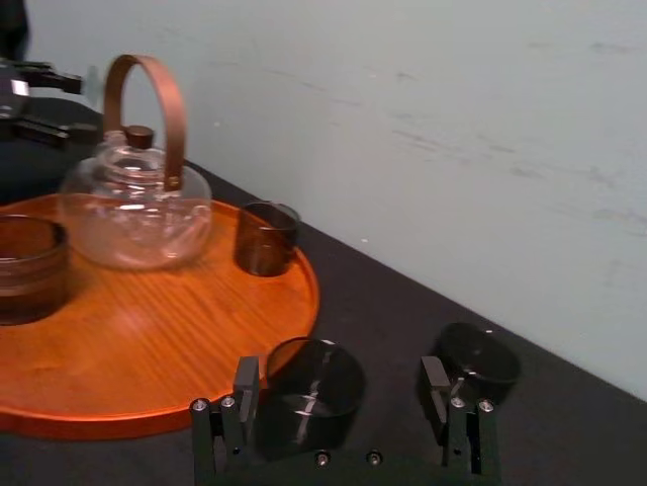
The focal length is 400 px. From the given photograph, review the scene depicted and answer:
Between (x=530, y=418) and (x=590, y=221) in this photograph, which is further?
(x=590, y=221)

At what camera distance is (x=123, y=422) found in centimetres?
23.7

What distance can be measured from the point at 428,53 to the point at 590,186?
0.21 m

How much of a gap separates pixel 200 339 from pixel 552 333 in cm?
37.6

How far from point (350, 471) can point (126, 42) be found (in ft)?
2.61

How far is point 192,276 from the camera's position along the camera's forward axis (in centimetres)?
39.6

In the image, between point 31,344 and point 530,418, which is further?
point 530,418

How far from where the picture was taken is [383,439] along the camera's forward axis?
11.32 inches

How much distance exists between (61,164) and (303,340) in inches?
19.01

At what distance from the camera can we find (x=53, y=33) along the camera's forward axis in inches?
31.61

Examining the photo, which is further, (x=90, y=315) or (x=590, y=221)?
(x=590, y=221)

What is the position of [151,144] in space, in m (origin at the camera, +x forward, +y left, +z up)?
(0.376, 0.166, 0.100)

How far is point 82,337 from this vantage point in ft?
0.99

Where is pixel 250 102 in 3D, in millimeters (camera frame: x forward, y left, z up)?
(580, 111, 214)

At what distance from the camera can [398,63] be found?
44.8 centimetres

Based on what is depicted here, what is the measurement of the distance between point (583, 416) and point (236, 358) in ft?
1.03

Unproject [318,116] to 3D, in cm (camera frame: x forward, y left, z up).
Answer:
(52.3, 0.9, 17.4)

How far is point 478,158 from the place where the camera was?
0.43 m

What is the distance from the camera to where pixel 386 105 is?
18.51 inches

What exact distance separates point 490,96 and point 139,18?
1.923 feet

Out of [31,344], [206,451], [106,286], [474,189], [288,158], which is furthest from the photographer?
[288,158]

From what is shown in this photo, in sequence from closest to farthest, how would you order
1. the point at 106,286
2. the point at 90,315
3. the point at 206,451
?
1. the point at 206,451
2. the point at 90,315
3. the point at 106,286

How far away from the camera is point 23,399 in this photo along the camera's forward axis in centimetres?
24.9
